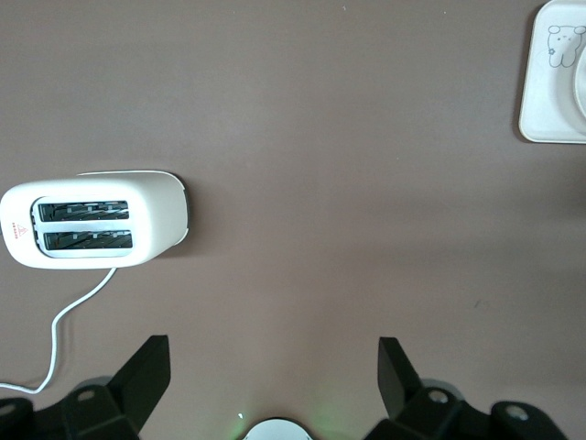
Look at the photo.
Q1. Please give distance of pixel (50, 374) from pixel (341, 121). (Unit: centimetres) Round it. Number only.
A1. 75

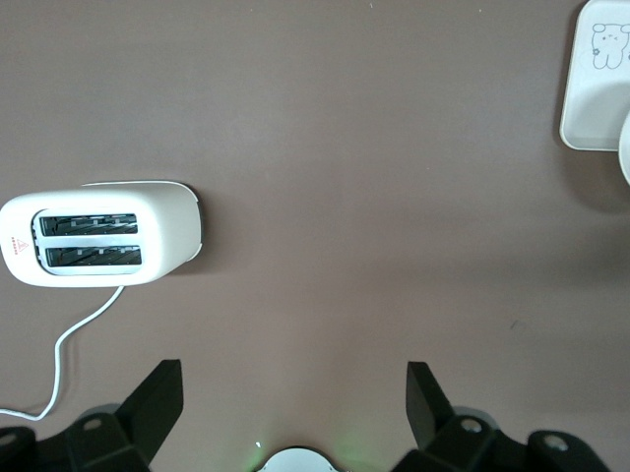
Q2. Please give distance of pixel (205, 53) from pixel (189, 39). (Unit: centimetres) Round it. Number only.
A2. 3

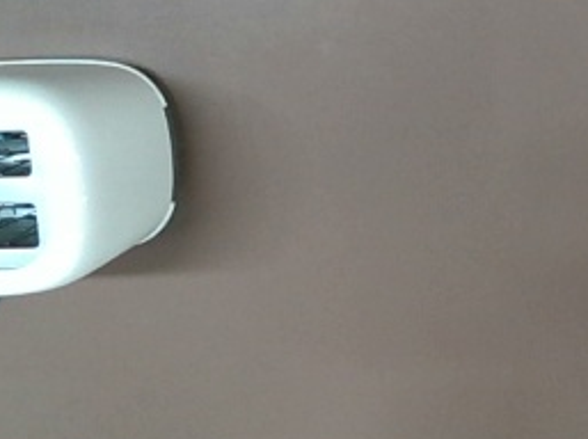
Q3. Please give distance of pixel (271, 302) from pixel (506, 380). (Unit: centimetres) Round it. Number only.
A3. 19

